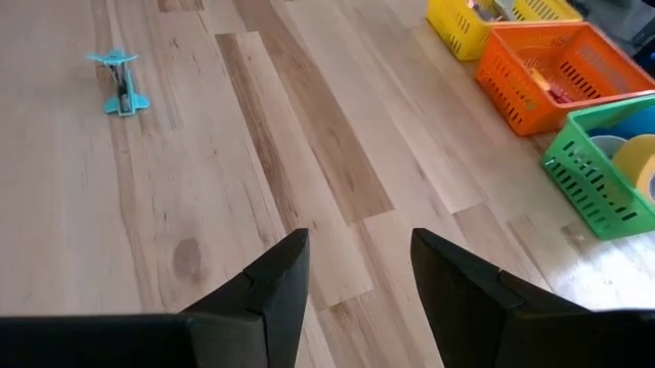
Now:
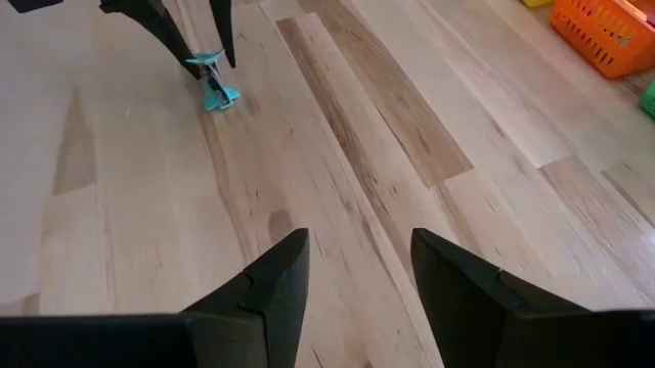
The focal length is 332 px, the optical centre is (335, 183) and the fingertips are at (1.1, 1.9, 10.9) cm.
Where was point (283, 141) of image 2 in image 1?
[204, 162]
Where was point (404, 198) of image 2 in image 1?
[324, 235]
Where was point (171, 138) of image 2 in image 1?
[69, 141]
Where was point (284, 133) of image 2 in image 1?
[206, 153]
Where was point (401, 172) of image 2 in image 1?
[324, 207]
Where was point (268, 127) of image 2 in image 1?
[189, 144]
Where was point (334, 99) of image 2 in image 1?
[264, 124]
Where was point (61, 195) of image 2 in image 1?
out of view
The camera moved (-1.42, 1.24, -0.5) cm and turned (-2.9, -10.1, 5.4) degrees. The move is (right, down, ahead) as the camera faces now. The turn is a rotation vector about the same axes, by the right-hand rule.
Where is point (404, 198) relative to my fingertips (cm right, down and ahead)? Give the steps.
In image 1: (324, 235)
Lens distortion: small
Without the rotation = (324, 235) rotated by (2.9, 10.1, -5.4) degrees = (387, 216)
Disparity in y = 216 - 198 = 18 px
Pixels from centre = 216 - 183 = 33 px
Depth = (focal length × move down - pixels from centre × move ahead) / disparity = (332 × 1.24 - 33 × (-0.5)) / 18 = (411.68 - (-16.5)) / 18 = 428.18 / 18 = 23.8 cm
Right of the camera = (x - centre x) × depth / focal length = (404 - 335) × 23.8 / 332 = 4.9 cm
Down from the camera = (y - centre y) × depth / focal length = (198 - 183) × 23.8 / 332 = 1.1 cm
Offset = (right, down, depth) - fingertips = (4.9, 1.1, 23.8) - (1.1, 1.9, 10.9) = (3.8, -0.8, 12.9) cm
Would the fingertips close on that exact spot? no
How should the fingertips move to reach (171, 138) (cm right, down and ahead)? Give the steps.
In image 1: (69, 141)
Lens distortion: small, but the parallax is too slight for a reliable depth
Depth ≈ 26.8 cm
Right of the camera = (x - centre x) × depth / focal length = (171 - 335) × 26.8 / 332 = -13.2 cm
Down from the camera = (y - centre y) × depth / focal length = (138 - 183) × 26.8 / 332 = -3.6 cm
Offset = (right, down, depth) - fingertips = (-13.2, -3.6, 26.8) - (1.1, 1.9, 10.9) = (-14.3, -5.5, 15.9) cm
Would the fingertips close on that exact spot? no
